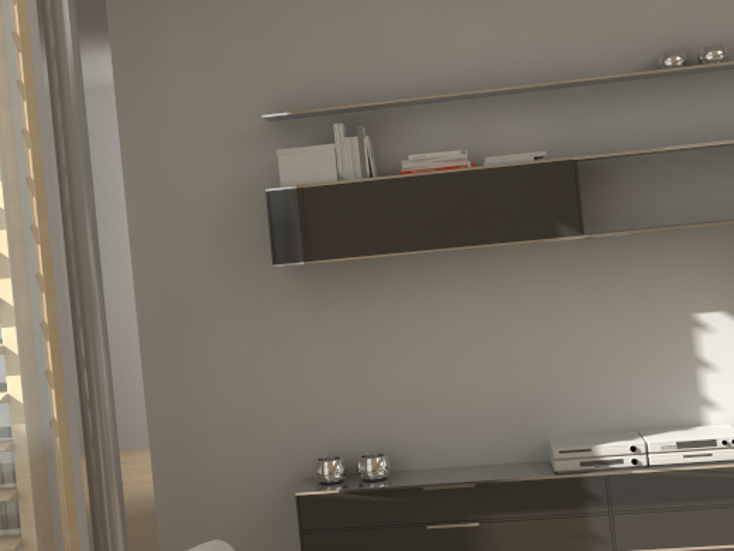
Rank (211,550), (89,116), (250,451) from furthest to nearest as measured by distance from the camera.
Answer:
(89,116)
(250,451)
(211,550)

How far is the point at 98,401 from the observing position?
14.3 feet

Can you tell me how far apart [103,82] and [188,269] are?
4058mm

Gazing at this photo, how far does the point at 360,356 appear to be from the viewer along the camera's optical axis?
5208 millimetres

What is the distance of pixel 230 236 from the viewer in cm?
522

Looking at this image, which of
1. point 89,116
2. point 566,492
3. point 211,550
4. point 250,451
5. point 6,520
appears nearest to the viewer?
point 211,550

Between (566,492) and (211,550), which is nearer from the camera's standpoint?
(211,550)

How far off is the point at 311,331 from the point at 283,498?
71cm

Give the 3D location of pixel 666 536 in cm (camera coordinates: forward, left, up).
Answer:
(486, -112, -97)

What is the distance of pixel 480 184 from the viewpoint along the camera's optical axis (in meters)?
4.85

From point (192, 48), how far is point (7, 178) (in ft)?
5.45

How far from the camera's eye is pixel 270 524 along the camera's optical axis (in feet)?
17.3

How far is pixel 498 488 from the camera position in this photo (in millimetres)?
4892

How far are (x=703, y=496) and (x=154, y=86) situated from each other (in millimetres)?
2716

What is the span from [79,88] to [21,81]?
0.45m

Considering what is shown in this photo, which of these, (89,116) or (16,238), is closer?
(16,238)

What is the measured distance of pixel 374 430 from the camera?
5.22 metres

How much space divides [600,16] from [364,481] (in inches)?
82.1

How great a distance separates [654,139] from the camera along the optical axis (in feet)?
16.7

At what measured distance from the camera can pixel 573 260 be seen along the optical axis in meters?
5.13

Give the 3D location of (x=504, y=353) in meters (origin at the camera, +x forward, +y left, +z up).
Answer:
(5.17, -0.55, -0.32)

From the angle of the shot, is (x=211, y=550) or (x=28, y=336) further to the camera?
(x=28, y=336)

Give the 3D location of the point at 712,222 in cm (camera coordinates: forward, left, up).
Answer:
(485, -129, 20)
